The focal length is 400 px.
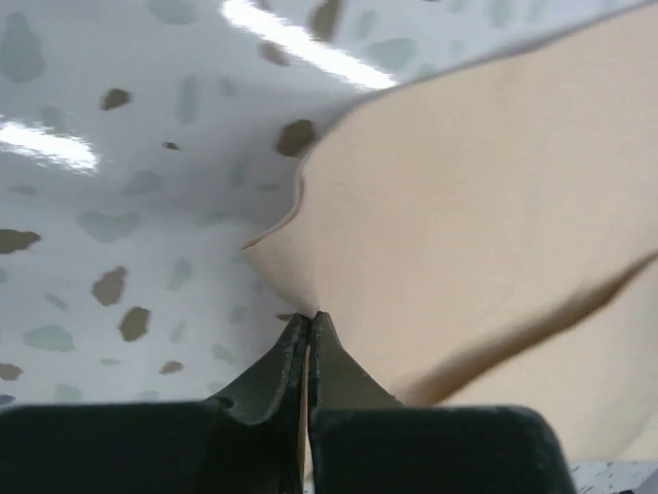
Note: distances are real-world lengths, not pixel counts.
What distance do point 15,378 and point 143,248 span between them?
8.4 centimetres

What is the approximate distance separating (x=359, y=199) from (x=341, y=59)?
61 mm

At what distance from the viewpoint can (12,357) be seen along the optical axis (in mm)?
169

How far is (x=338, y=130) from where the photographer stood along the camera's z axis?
169mm

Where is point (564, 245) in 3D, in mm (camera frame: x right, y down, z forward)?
(154, -3, 267)

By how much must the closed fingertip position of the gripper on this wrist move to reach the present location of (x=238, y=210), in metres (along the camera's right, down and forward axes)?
(-0.034, -0.042, 0.024)

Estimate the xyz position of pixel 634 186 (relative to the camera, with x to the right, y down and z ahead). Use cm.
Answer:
(19.8, -4.2, 26.2)

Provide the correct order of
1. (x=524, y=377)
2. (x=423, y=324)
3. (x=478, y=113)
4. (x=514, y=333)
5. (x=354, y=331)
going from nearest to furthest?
(x=478, y=113), (x=354, y=331), (x=423, y=324), (x=514, y=333), (x=524, y=377)

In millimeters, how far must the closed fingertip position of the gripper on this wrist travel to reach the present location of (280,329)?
74

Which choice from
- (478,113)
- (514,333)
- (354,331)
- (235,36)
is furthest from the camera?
(514,333)

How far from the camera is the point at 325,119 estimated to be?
166 mm

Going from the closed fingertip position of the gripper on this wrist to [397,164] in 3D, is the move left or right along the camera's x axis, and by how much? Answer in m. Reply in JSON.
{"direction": "right", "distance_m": 0.037}

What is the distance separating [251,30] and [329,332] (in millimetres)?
107

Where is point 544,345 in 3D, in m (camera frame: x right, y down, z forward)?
(0.162, 0.073, 0.308)

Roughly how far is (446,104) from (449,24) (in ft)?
0.106

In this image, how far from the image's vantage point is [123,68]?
13.2 cm

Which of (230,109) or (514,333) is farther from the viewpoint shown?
(514,333)

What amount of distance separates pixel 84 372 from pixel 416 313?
0.178 metres

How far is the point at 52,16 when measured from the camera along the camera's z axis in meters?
0.119

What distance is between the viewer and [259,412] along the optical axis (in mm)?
67

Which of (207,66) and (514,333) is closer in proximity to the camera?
(207,66)

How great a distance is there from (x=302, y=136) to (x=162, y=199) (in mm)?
62

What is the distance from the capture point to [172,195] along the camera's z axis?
0.520 ft

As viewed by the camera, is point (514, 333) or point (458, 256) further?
point (514, 333)

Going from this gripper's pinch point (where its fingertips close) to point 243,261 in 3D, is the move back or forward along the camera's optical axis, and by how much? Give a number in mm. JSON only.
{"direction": "forward", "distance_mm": 38}

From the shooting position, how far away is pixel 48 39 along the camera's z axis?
121 millimetres

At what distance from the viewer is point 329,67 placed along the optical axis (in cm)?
15.6
